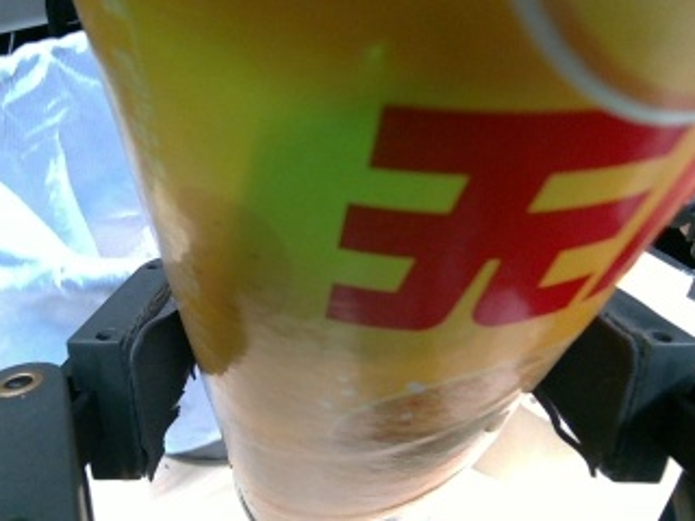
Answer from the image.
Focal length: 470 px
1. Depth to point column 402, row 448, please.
Looking through the camera, point column 402, row 448 is about 71 mm away.
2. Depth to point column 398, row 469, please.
Looking through the camera, point column 398, row 469 is about 77 mm away.
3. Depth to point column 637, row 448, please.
Looking through the camera, point column 637, row 448 is about 76 mm away.
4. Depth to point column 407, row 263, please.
Looking through the camera, point column 407, row 263 is about 43 mm away.
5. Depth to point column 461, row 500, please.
Looking through the camera, point column 461, row 500 is about 388 mm away.
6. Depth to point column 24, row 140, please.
Looking through the camera, point column 24, row 140 is about 271 mm away.
